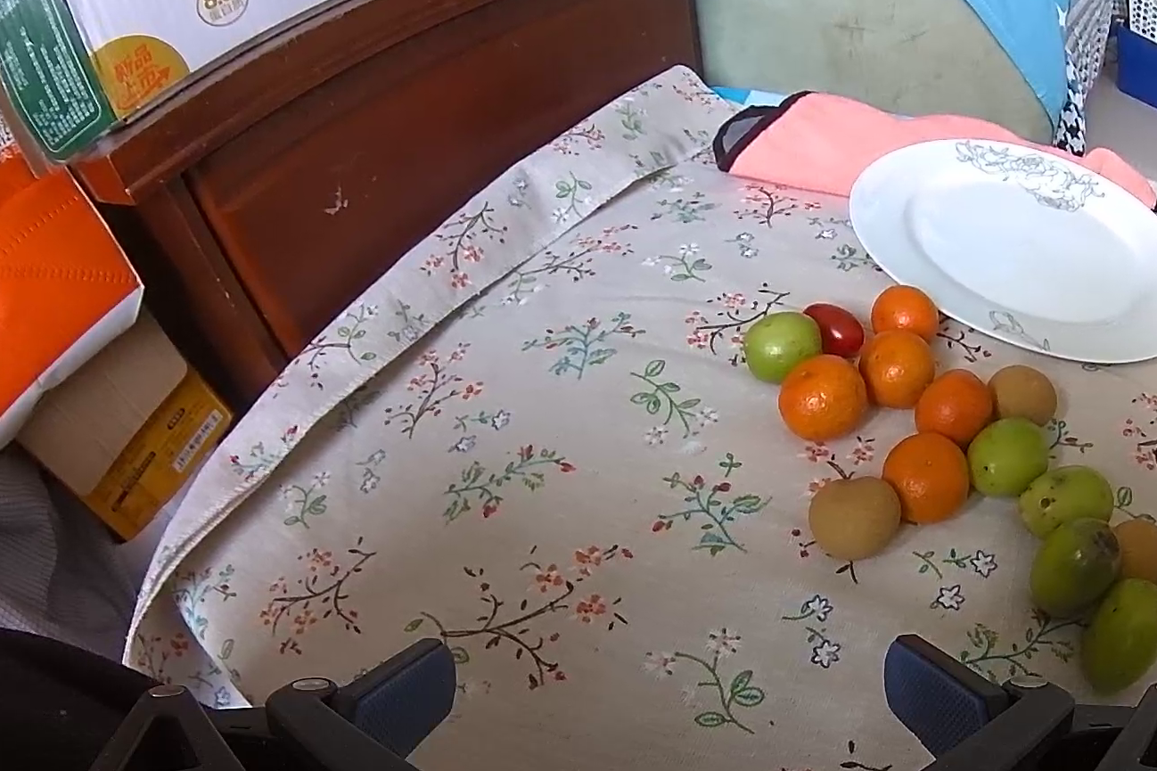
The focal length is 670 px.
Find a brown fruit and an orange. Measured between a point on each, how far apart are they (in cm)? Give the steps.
Brown fruit: at (1021, 392), depth ≈ 23.1 cm
Orange: at (927, 468), depth ≈ 21.3 cm
Difference in the image plane ≈ 5.7 cm
Depth difference = 23.1 - 21.3 = 1.8 cm
Straight-line distance = √(difference in the image plane² + depth difference²) = √(5.7² + 1.8²) = 6.0 cm
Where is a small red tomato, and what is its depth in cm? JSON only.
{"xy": [842, 335], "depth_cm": 27.1}
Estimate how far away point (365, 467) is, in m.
0.284
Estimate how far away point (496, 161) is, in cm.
37.8
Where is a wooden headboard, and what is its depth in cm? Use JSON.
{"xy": [258, 199], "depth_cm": 26.0}
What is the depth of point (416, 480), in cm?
27.3
